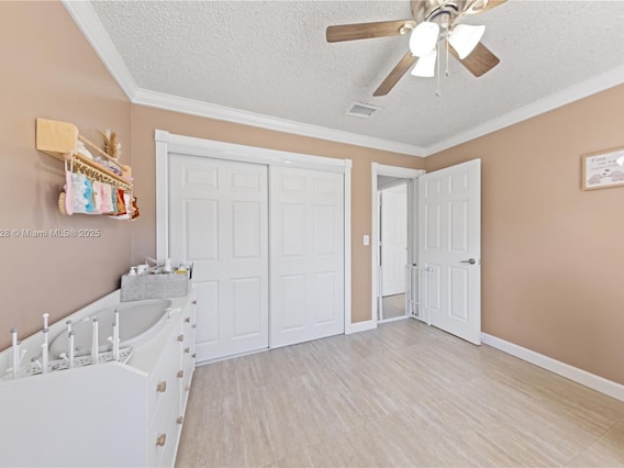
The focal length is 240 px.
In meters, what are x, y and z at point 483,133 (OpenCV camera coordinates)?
(1.88, -1.10, 2.65)

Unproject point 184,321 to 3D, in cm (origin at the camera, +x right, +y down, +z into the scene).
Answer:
(-77, 53, 145)

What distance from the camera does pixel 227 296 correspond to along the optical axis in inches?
94.0

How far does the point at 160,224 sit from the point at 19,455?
1690 mm

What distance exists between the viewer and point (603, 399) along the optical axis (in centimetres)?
177

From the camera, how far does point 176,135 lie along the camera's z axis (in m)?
2.13

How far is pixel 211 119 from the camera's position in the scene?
228 cm

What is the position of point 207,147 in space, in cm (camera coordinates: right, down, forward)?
(-97, -80, 223)

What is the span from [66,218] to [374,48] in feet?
6.47

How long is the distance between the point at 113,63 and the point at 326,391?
9.13 ft

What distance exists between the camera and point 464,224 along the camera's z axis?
269 cm

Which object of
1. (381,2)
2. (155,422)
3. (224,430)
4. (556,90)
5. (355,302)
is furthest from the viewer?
(355,302)

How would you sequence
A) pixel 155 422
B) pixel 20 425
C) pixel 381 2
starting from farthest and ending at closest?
pixel 381 2
pixel 155 422
pixel 20 425

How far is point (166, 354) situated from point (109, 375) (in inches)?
11.7

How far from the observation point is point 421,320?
3318mm

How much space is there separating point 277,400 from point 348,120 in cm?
261

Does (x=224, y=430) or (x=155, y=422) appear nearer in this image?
(x=155, y=422)

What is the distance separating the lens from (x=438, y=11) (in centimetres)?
116

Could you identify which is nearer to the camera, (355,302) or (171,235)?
(171,235)

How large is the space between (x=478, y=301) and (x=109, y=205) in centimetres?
324

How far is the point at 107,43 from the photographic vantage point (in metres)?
1.47

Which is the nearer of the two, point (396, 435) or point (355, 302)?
point (396, 435)

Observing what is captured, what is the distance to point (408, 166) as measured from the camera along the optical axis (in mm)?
3312
